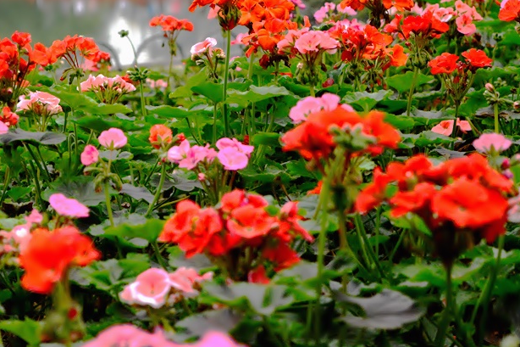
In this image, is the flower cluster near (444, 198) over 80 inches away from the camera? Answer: no
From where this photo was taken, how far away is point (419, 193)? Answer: roughly 40.4 inches
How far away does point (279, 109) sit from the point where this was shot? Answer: roughly 45.1 inches
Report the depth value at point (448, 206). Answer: roughly 40.3 inches
